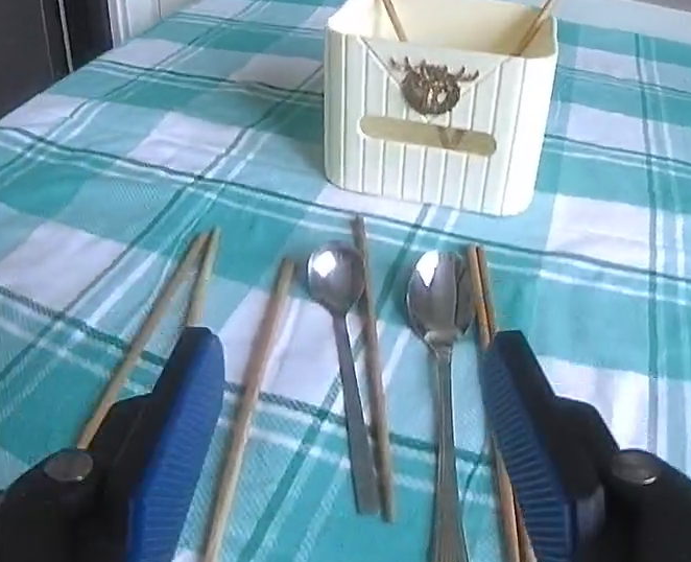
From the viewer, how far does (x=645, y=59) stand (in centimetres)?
70.8

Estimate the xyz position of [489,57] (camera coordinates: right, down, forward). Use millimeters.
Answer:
(93, -142, 388)

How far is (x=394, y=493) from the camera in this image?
296mm

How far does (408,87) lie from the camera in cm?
41.6

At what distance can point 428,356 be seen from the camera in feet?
1.206

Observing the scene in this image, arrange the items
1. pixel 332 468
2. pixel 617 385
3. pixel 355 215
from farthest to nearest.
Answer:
pixel 355 215 → pixel 617 385 → pixel 332 468

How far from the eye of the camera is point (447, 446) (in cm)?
31.8

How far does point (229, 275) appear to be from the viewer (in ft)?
1.367

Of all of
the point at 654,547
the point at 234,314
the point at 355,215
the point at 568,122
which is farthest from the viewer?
the point at 568,122

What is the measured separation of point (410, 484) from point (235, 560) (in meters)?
0.091

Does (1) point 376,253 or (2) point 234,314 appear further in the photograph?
(1) point 376,253

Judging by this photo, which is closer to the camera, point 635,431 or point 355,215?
point 635,431

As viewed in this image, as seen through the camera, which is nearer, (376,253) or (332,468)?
(332,468)

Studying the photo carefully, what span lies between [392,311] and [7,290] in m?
0.256

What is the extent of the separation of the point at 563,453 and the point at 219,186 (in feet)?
1.422

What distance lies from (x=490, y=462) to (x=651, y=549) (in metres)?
0.251

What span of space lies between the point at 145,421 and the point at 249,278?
1.049 feet

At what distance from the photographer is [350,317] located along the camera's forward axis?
388 millimetres

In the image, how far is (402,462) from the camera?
1.022ft

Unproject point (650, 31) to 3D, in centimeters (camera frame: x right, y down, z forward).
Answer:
(41.5, -32.1, 74.7)

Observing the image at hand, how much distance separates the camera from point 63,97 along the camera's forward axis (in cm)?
60.6

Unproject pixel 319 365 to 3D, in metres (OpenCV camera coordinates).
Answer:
(-0.014, 0.047, 0.357)

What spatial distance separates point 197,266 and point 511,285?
0.679ft
